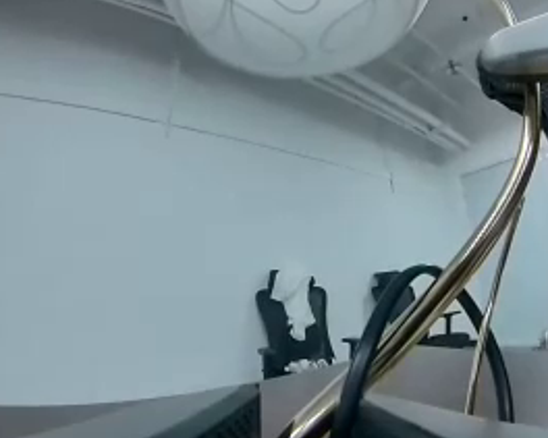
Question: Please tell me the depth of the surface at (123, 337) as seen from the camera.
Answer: approx. 1.62m

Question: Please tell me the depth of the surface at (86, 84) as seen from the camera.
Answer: approx. 1.78m

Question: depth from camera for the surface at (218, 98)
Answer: approx. 2.30m

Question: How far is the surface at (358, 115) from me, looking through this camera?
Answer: approx. 3.23m

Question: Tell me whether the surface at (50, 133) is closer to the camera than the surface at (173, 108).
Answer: yes

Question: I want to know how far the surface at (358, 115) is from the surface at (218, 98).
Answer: approx. 1.64m

